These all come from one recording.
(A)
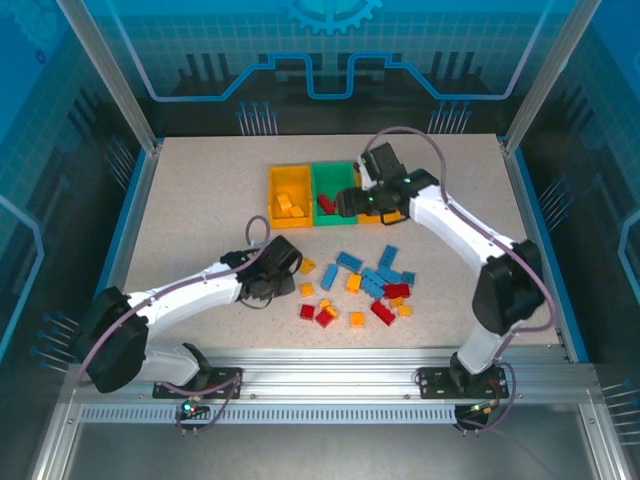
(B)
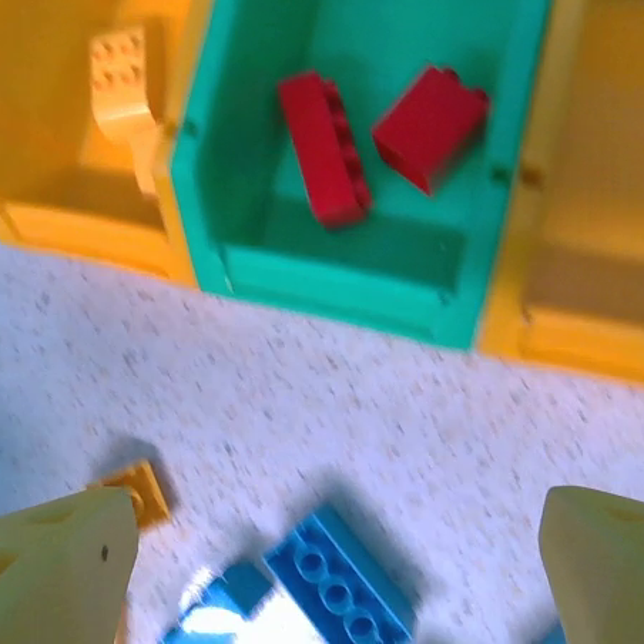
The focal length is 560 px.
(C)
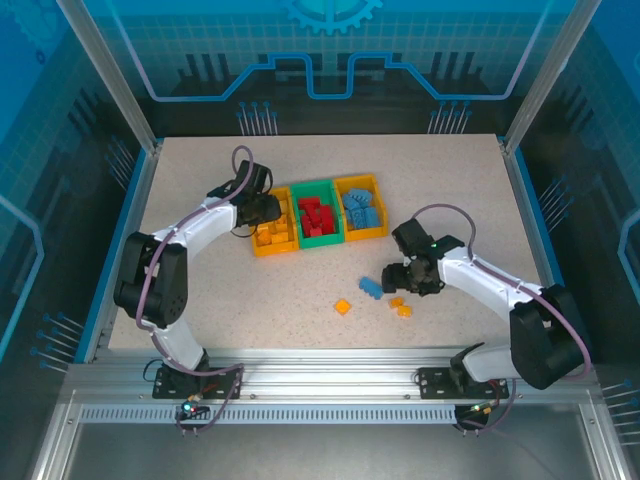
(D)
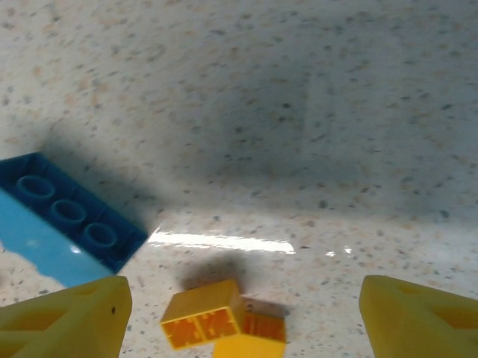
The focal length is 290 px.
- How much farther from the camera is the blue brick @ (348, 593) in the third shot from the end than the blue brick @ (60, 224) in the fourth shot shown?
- 4.7 inches
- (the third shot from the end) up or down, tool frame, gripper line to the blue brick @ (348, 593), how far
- 5.4 inches down
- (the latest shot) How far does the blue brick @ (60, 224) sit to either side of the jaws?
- 2.8 inches left
